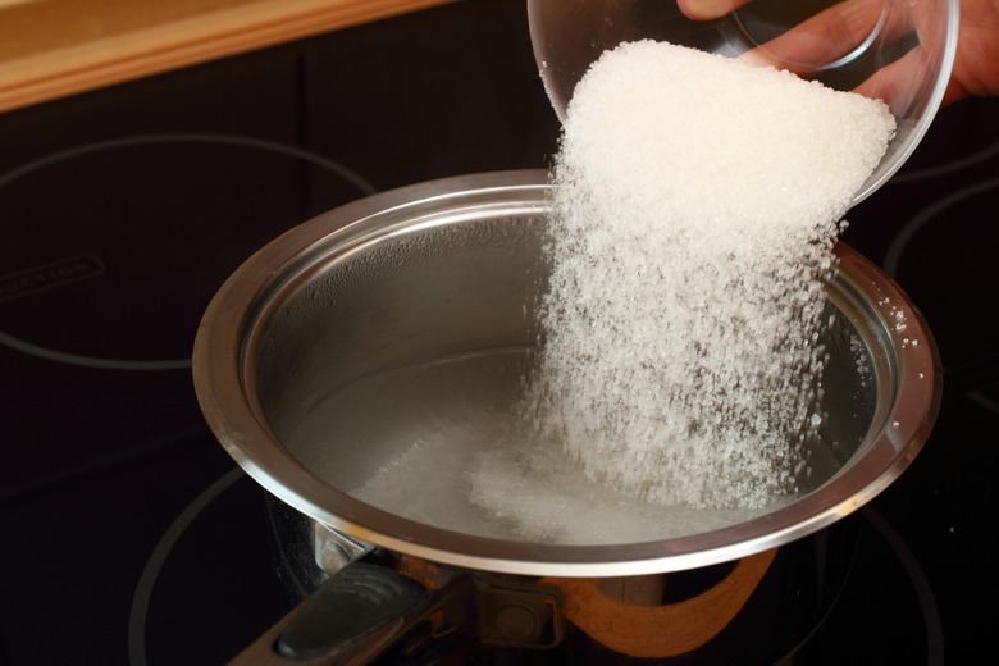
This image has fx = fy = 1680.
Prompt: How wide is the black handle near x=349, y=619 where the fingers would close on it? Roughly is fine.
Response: 2 centimetres

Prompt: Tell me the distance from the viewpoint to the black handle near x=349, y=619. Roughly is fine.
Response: 37 centimetres

